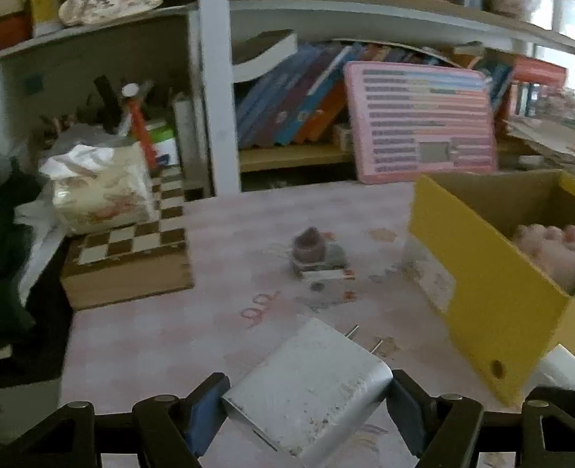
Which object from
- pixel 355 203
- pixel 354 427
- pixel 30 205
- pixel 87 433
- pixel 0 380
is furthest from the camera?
pixel 355 203

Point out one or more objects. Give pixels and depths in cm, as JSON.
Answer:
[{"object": "small white-red box", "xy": [328, 274], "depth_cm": 38.8}, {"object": "tissue pack", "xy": [103, 188], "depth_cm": 41.2}, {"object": "pink board", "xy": [421, 122], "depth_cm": 67.4}, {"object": "small grey-pink toy", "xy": [315, 252], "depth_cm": 41.7}, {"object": "wooden chessboard box", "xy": [129, 257], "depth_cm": 39.2}, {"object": "large white plug adapter", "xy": [310, 390], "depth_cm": 12.4}]

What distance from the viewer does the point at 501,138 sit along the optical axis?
80.0cm

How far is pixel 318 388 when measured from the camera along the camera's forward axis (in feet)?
0.406

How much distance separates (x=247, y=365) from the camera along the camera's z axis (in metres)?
0.325

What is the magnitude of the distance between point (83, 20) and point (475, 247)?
0.545m

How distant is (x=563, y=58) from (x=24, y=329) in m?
1.464

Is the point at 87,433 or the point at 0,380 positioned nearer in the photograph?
the point at 87,433

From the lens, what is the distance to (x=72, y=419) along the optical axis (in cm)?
7.5

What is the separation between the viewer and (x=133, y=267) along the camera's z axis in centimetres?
39.2

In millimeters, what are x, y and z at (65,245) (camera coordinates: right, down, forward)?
(-281, 7, 446)

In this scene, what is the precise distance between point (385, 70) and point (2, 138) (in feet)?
2.349

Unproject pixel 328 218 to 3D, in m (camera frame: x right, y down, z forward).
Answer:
(0.057, -0.022, 0.554)

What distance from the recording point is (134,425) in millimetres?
82

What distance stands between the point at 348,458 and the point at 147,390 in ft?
0.569

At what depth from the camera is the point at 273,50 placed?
58.6cm

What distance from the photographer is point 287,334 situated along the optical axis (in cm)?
35.7

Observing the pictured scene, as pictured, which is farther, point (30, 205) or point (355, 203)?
point (355, 203)
